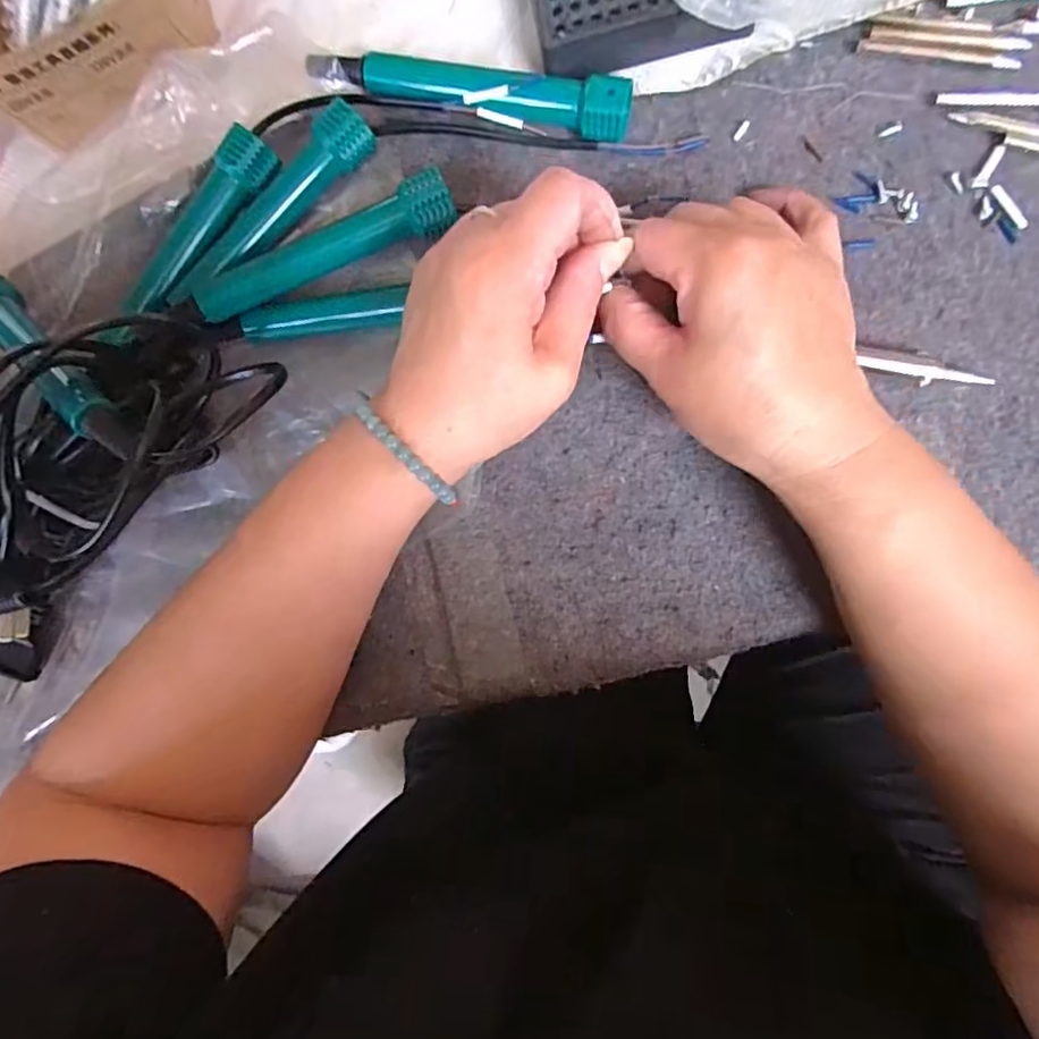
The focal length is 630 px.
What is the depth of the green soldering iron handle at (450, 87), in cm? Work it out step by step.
Edges: (309, 74), (631, 108)
Real size ~ 14.3 cm
Apparent size = sqrt((631 - 309)**2 + (108 - 74)**2) = 324 px
Distance = focal length * real size / apparent size = 630 * 14.3 / 324 = 27.8 cm
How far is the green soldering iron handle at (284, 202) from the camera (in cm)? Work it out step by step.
Edges: (168, 303), (362, 116)
Real size ~ 12.1 cm
Apparent size = sqrt((362 - 168)**2 + (303 - 116)**2) = 269 px
Distance = focal length * real size / apparent size = 630 * 12.1 / 269 = 28.3 cm
